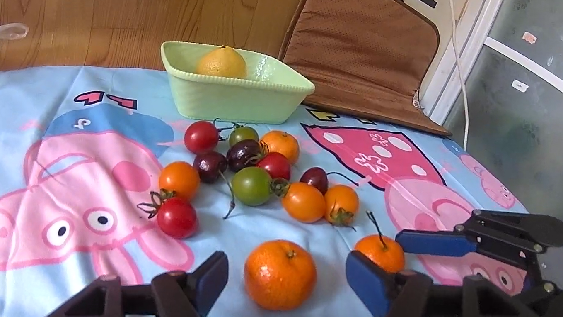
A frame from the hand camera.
Input: need width of the orange located at (x=280, y=272)
Measure in centimetres. No need to be exact.
Output: approx. 4 centimetres
Input: Looking at this photo, what's the depth of the pale green basket? Measure in centimetres. No need to be exact.
Output: approx. 31 centimetres
